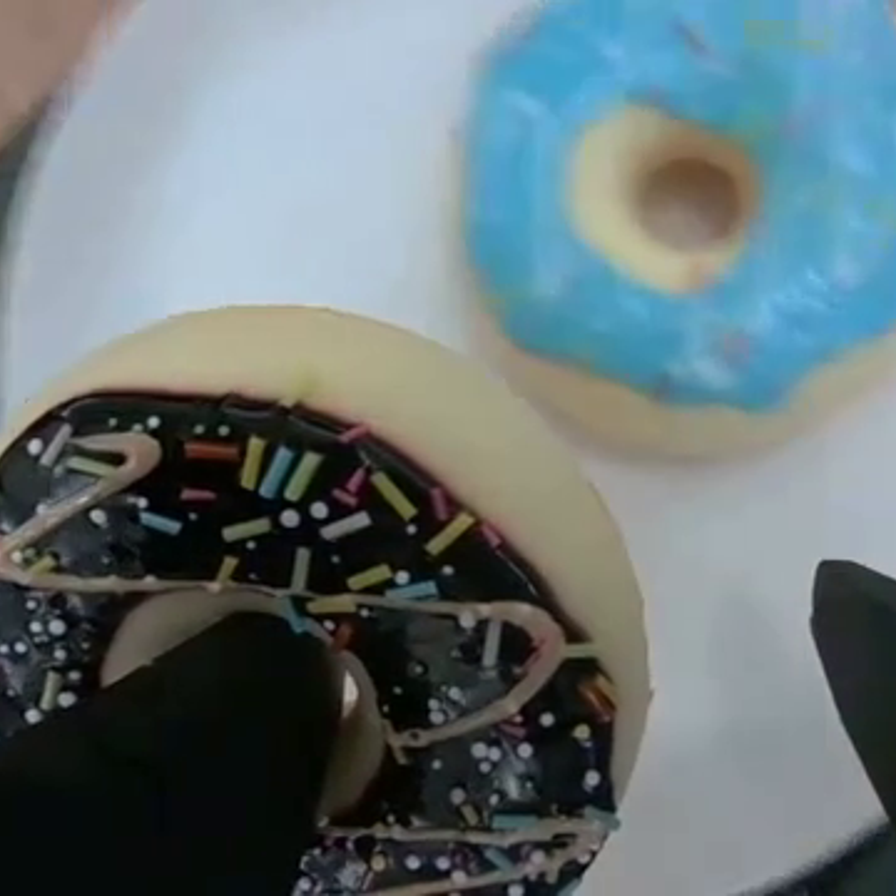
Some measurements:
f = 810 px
State the lateral offset of the white plate located at column 242, row 175 with respect to the gripper tips. Use inches.
left 2.5in
The chocolate donut located at column 170, row 496, left of the hand or right of it?
left
Give the straight-line distance between the blue donut located at column 795, row 75 and the tool tip. Use inches.
3.2in
How far in the gripper's pointing direction does the white plate located at column 242, row 175 lie beyond the fingertips (inches)?
3.0in
